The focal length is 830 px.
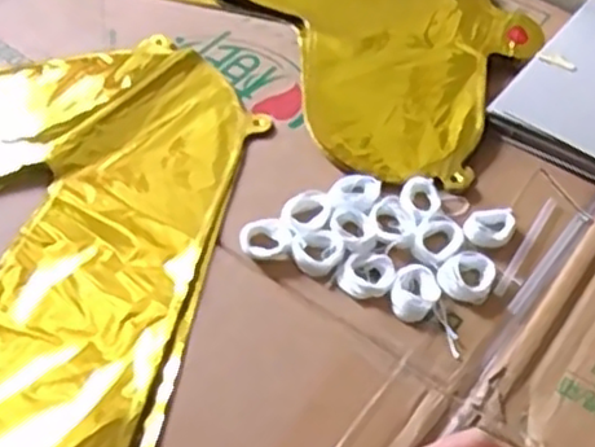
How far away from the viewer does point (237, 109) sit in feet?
1.794

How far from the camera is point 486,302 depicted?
1.448 ft

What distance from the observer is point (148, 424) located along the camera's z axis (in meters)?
0.403

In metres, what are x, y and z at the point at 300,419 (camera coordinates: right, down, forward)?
(0.002, 0.094, 0.402)

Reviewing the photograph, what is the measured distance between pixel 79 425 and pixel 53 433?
0.038 feet

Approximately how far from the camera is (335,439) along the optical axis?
0.394m

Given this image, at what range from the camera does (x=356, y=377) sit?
417mm

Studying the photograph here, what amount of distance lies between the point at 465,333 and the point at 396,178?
0.110m

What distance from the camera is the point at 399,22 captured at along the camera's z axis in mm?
586

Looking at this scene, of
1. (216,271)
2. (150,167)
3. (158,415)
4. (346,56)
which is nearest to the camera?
(158,415)

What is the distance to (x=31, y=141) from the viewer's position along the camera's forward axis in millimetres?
527

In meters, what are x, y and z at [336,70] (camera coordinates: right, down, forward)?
(0.028, -0.104, 0.566)

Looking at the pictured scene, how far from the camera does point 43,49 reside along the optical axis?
2.022 feet

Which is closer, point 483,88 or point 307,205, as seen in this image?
point 307,205

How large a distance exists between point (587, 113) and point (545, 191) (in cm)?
7.0

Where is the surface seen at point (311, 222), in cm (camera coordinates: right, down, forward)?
(0.8, -0.1, 47.2)

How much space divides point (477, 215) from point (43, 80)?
0.970ft

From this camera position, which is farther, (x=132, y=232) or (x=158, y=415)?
(x=132, y=232)

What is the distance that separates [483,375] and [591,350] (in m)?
0.060

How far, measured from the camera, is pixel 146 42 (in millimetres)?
585

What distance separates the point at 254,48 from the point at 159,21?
0.075 metres

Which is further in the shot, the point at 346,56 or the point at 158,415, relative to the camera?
the point at 346,56

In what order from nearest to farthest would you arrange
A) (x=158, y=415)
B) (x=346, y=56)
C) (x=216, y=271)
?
1. (x=158, y=415)
2. (x=216, y=271)
3. (x=346, y=56)
